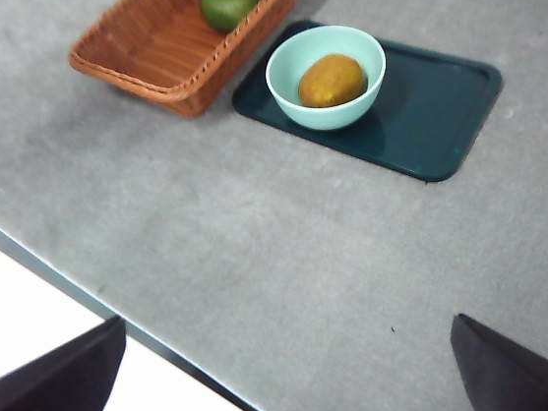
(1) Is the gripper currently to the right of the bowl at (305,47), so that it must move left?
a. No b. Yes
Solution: a
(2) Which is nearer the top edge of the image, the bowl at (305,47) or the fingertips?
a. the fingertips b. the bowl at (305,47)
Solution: b
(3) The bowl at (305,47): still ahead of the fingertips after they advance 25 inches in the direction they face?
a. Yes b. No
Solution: b
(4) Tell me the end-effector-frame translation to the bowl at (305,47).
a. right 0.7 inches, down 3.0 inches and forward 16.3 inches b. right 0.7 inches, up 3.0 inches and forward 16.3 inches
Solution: b
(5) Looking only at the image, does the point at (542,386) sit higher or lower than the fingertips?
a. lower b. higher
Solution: a
